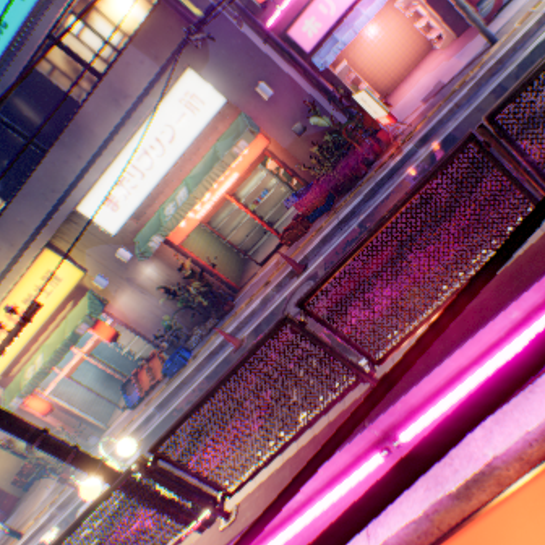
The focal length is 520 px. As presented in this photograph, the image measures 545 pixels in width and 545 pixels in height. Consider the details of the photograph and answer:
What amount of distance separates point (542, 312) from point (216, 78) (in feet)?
37.9

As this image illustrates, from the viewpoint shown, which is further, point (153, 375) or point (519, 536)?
point (153, 375)

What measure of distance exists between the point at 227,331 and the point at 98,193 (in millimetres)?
5474

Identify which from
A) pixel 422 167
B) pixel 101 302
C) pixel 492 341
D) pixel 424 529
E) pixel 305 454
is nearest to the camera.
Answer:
pixel 492 341

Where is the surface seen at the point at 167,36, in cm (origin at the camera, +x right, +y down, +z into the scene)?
(-261, -610, 1346)

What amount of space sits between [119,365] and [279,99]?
13756 mm

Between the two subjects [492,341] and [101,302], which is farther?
[101,302]

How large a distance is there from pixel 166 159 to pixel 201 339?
582 centimetres

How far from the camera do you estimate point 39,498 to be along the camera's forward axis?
22.2 meters

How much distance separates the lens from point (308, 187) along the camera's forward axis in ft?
48.5

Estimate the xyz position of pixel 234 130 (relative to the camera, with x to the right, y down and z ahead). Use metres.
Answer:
(-0.97, -3.95, 14.35)

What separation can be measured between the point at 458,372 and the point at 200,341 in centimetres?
1306

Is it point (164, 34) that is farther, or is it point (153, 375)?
point (153, 375)

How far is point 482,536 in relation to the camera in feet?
17.2

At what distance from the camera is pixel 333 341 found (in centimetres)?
990

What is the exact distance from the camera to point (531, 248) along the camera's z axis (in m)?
4.67

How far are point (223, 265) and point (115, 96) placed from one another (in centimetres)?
637

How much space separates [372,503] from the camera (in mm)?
786

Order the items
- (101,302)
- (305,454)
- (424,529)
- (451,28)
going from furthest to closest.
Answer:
(101,302), (451,28), (305,454), (424,529)

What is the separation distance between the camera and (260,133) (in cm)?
1467

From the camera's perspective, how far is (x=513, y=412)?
4.73 meters

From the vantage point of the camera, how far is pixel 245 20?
15.2 metres

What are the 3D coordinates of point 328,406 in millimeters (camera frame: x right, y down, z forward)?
(651, 1454, 5804)
